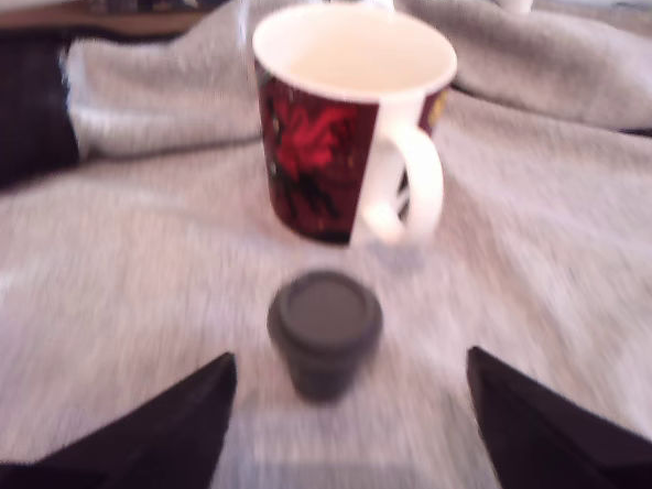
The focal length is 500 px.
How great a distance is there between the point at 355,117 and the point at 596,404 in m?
0.122

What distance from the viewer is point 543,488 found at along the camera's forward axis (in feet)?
0.302

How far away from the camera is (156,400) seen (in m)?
0.103

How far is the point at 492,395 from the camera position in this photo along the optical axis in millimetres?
112

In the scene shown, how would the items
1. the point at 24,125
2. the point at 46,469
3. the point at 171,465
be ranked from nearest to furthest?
the point at 46,469 < the point at 171,465 < the point at 24,125

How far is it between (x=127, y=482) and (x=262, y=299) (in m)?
0.108

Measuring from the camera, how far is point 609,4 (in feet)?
0.972

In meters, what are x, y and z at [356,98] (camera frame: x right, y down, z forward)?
(0.009, -0.044, 0.150)

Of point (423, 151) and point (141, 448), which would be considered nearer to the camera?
point (141, 448)

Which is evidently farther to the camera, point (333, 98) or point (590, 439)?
point (333, 98)

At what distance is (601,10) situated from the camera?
0.293 m

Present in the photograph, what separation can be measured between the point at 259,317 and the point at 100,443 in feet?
0.314

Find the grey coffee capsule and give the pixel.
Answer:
(323, 328)

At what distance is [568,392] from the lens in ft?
0.547

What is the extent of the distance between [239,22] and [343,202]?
0.431 ft

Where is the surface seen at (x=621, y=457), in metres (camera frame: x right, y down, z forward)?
(0.046, 0.033, 0.077)

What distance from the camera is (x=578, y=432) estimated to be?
0.086 metres

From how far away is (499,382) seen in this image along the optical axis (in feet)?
0.355

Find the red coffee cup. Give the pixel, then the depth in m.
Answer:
[355,118], 0.155 m
